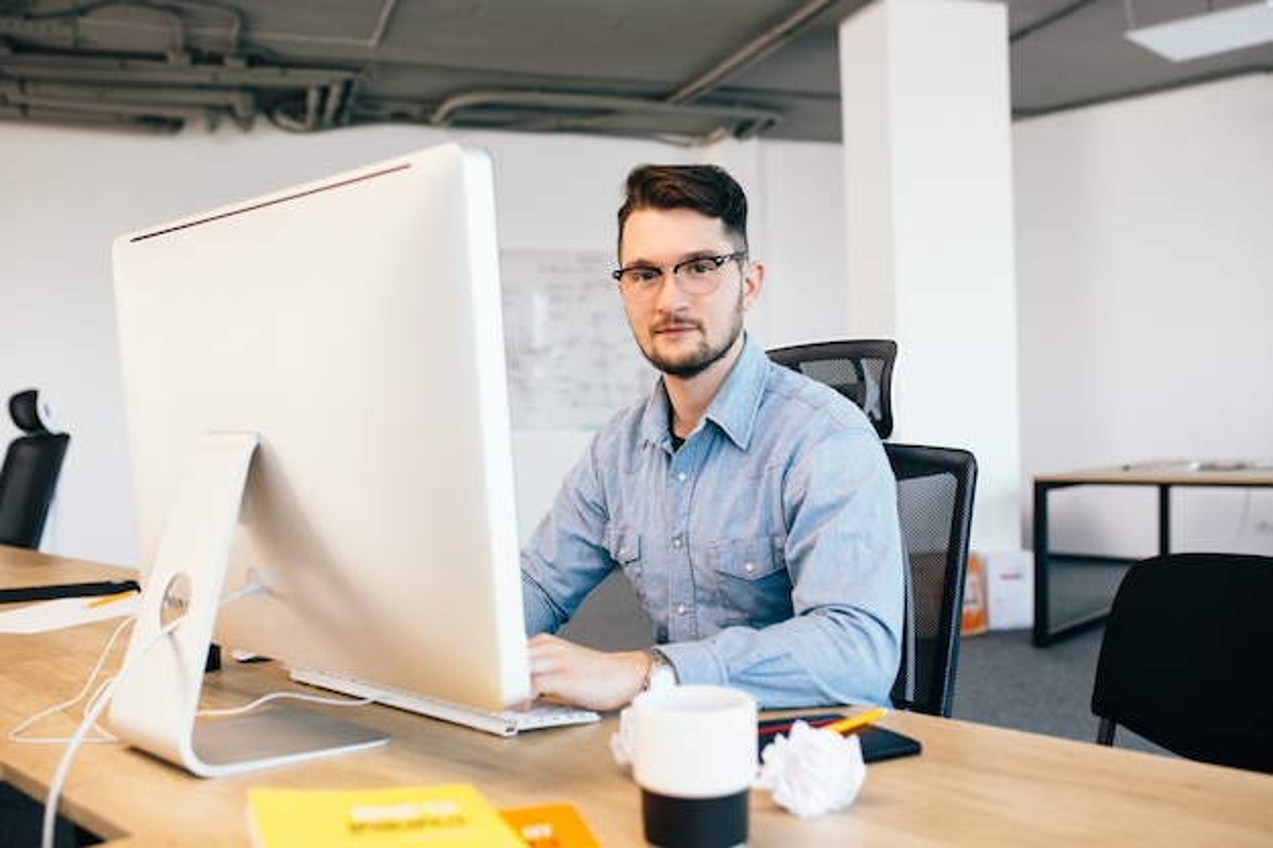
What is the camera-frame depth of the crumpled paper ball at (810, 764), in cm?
89.4
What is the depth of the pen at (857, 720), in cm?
105.1
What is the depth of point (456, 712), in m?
1.163
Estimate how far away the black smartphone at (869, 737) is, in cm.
103.8
